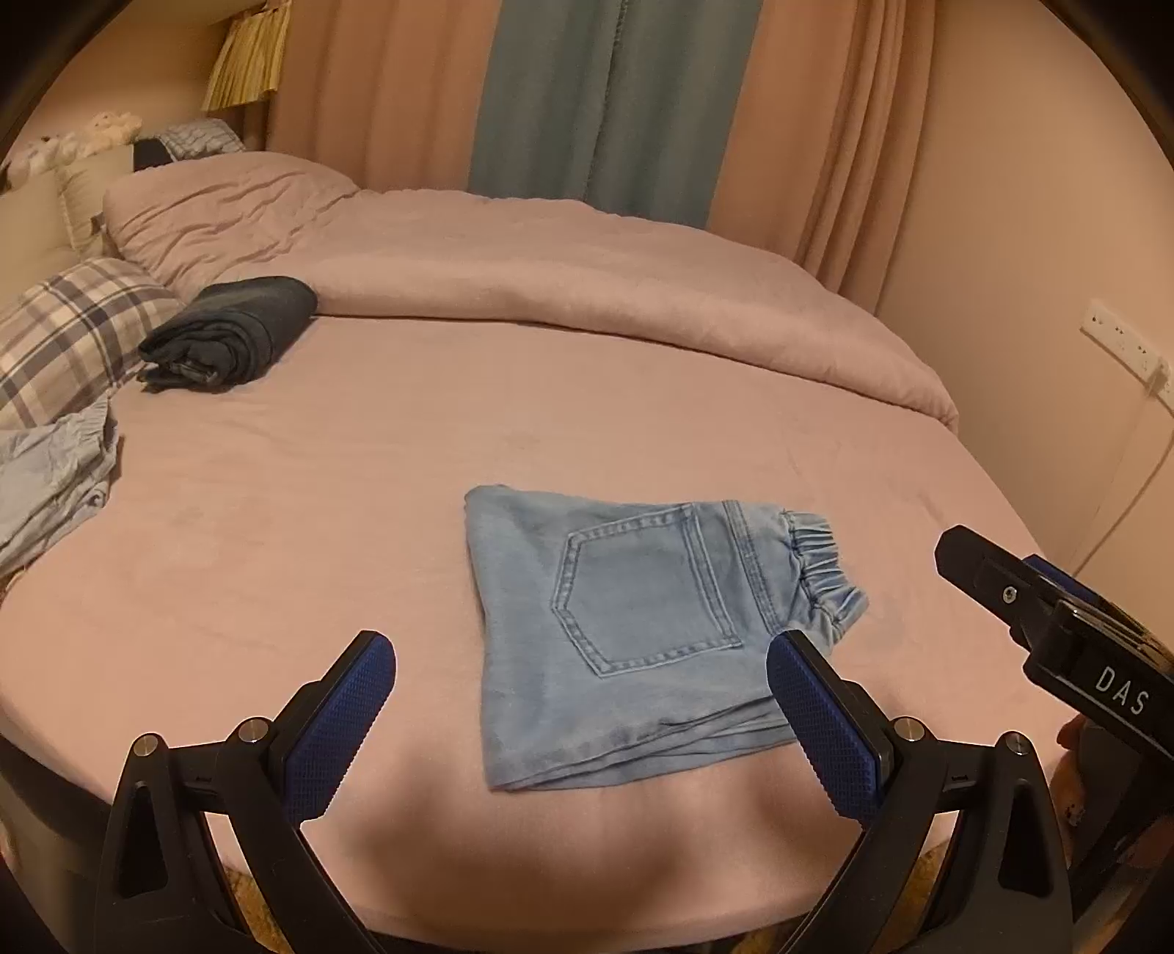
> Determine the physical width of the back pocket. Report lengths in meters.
approximately 0.103 m
